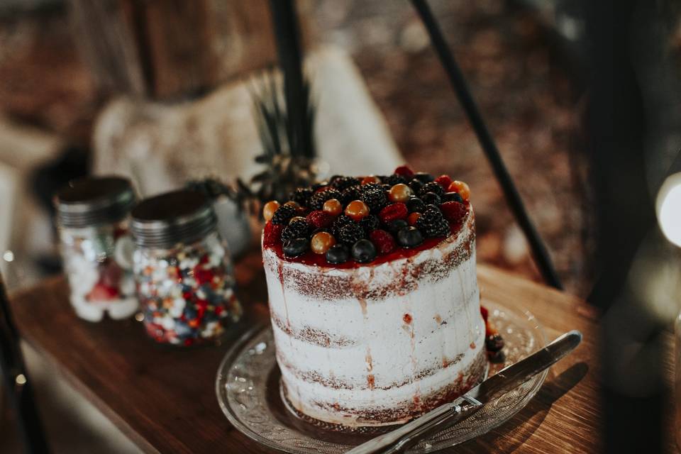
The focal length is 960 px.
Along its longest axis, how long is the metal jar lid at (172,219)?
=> 7.4 cm
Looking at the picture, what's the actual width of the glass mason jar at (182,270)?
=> 8.4 cm
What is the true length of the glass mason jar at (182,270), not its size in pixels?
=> 13.5 cm
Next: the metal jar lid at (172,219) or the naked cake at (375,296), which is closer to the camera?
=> the naked cake
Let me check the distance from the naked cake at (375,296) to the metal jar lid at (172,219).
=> 21.6 cm
